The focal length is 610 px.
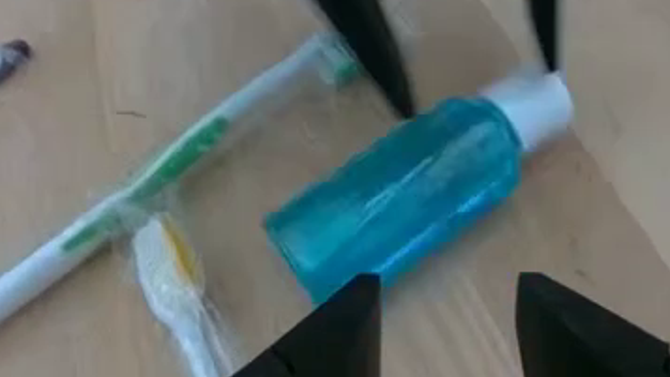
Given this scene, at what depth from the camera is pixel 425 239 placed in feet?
0.523

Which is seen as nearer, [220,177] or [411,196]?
[411,196]

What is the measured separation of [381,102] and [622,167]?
77 mm

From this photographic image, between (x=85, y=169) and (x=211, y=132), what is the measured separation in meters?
0.045

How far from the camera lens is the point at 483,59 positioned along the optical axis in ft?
0.661

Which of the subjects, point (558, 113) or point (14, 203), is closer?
point (558, 113)

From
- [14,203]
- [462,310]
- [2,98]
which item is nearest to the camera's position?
[462,310]

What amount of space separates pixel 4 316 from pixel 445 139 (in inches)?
5.31

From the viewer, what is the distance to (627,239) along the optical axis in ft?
0.515

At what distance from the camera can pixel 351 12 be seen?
0.533ft

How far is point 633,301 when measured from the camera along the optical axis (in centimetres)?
14.8

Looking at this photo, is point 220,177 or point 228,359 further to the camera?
point 220,177

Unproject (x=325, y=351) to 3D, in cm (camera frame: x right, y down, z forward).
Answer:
(-0.1, 2.0, 7.4)

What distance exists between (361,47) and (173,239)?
3.01 inches

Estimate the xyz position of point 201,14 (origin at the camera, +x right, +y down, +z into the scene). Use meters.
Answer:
(-0.051, -0.068, 0.243)

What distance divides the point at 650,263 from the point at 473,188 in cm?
5.0

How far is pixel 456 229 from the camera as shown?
16.5 centimetres

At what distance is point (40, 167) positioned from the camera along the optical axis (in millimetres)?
214

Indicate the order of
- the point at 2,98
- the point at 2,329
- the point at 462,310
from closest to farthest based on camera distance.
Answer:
the point at 462,310 < the point at 2,329 < the point at 2,98

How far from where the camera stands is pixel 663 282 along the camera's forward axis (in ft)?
0.488

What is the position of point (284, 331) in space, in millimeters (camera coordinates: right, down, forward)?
(-13, 38, 163)

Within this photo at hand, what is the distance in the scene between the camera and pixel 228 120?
202 mm

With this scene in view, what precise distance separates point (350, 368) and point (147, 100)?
173 mm
